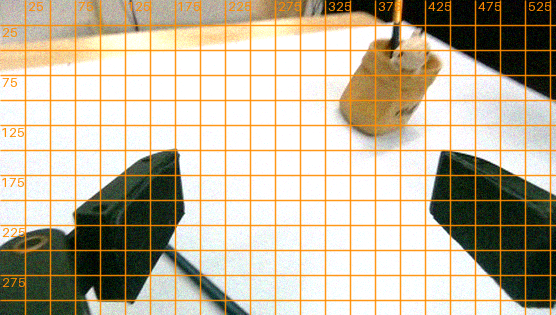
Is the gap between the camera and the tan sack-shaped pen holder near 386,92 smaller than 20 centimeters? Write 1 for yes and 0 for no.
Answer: 0
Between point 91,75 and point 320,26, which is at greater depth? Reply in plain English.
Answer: Between point 320,26 and point 91,75, the one that lies farther from the camera is point 320,26.
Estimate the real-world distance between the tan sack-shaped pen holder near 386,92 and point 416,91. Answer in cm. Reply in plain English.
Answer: Taking depth into account, the tan sack-shaped pen holder near 386,92 and point 416,91 are 3.0 centimeters apart.
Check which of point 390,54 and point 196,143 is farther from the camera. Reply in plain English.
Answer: Looking at point 390,54 and point 196,143, the one further back is point 390,54.
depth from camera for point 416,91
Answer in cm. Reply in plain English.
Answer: The distance from the camera to point 416,91 is 27.0 centimeters.
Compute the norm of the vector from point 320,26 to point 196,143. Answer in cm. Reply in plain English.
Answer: Point 320,26 and point 196,143 sit about 40.6 centimeters from each other.
